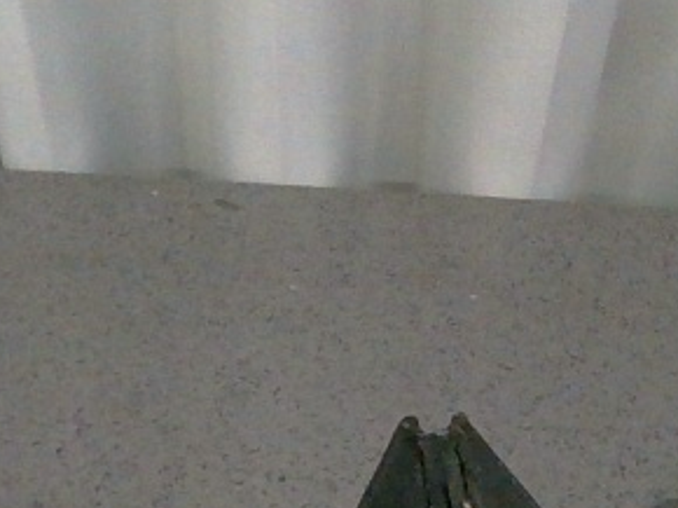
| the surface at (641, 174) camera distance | 605 mm |
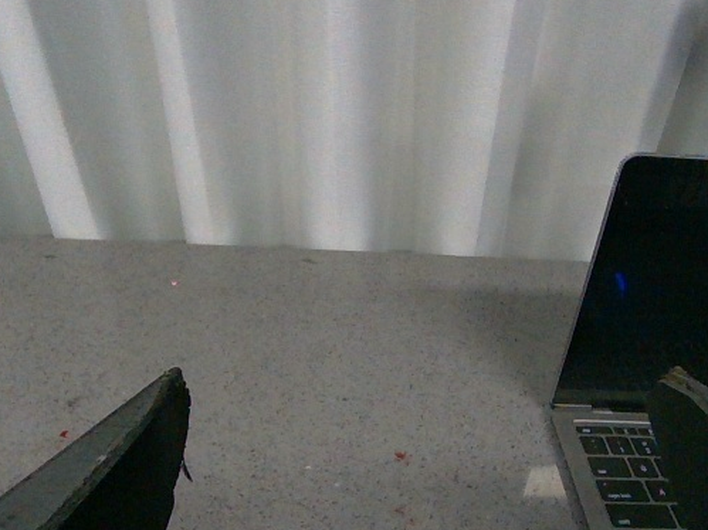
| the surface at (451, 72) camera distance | 546 mm |
